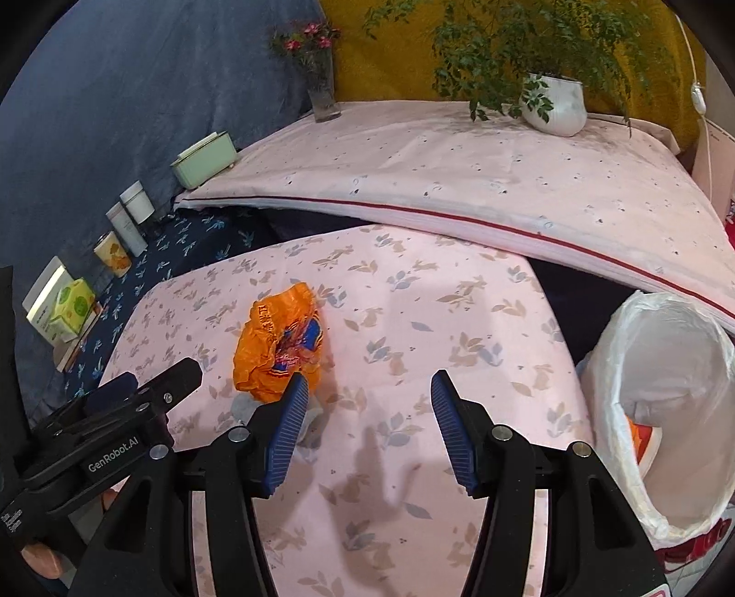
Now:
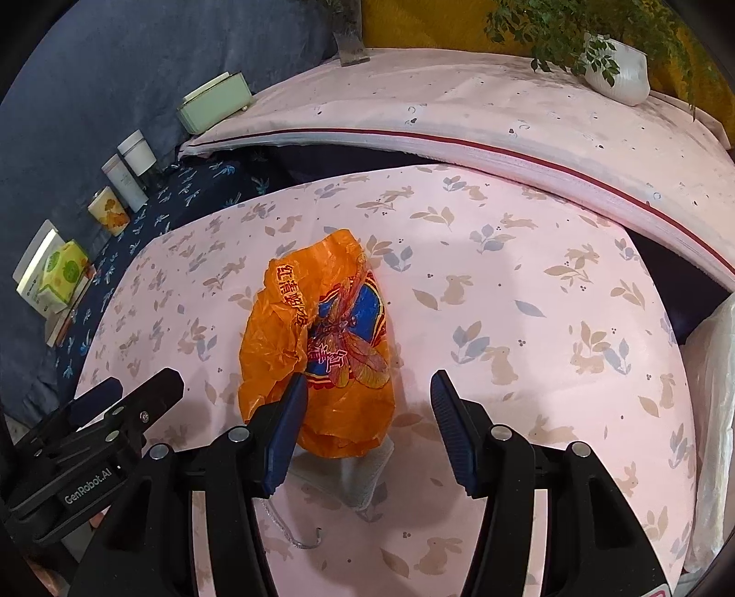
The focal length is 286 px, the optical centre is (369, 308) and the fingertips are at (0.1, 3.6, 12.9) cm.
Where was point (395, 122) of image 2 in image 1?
[343, 193]
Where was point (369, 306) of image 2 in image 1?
[314, 331]
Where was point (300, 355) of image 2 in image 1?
[270, 357]
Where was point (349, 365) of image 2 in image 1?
[299, 364]
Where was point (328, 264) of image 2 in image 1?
[292, 305]
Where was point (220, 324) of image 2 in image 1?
[219, 347]
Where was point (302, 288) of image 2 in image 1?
[274, 320]
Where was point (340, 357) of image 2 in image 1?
[295, 360]
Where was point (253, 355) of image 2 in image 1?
[241, 361]
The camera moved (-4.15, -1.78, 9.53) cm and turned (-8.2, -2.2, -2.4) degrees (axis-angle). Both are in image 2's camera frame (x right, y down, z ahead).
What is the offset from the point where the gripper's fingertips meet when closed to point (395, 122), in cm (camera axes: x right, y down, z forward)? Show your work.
Match in image 1: (343, 193)
Lens distortion: too large to triangulate
Depth by eye ≈ 25.4 cm
Right of the camera ≈ 2.7 cm
Down from the camera ≈ -19.7 cm
Offset = (right, down, depth) - fingertips = (2.7, -19.7, 25.4) - (0.1, 3.6, 12.9) = (2.6, -23.3, 12.5) cm
Between the fingers? no
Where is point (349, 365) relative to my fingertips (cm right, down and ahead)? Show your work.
Match in image 1: (299, 364)
Lens distortion: small
With the camera's turn undone = (299, 364) rotated by (8.2, 2.2, 2.4) degrees = (310, 319)
Parallax in y = 319 - 365 = -46 px
Pixels from centre = 319 - 308 = 11 px
Depth = (focal length · move down - pixels from centre · move ahead) / parallax = (286 · (-1.78) - 11 · 9.53) / (-46) = (-509.08 - 104.83) / (-46) = -613.91 / (-46) = 13.3 cm
Right of the camera = (x - centre x) · depth / focal length = (349 - 369) · 13.3 / 286 = -0.9 cm
Down from the camera = (y - centre y) · depth / focal length = (365 - 308) · 13.3 / 286 = 2.7 cm
Offset = (right, down, depth) - fingertips = (-0.9, 2.7, 13.3) - (0.1, 3.6, 12.9) = (-1.0, -0.9, 0.4) cm
Between the fingers? maybe
